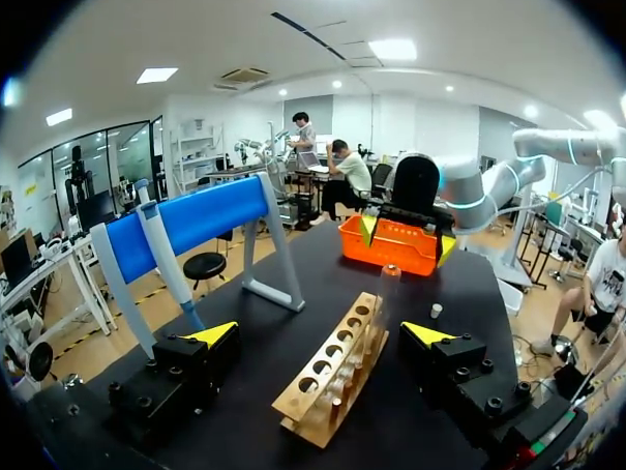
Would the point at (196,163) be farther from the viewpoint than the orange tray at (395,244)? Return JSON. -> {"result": true}
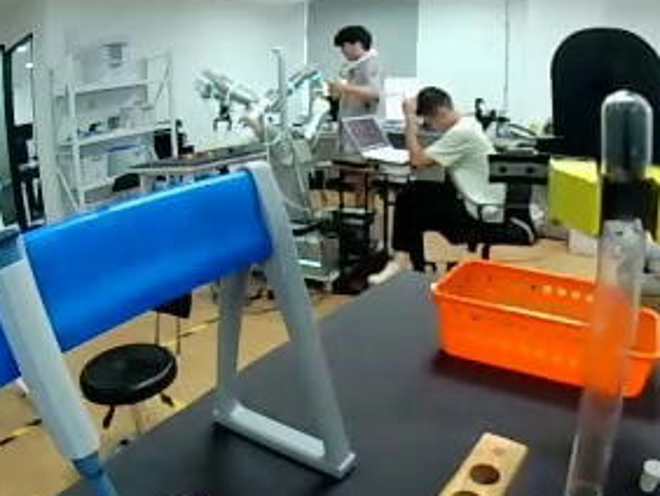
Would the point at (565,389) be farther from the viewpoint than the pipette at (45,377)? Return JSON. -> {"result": true}
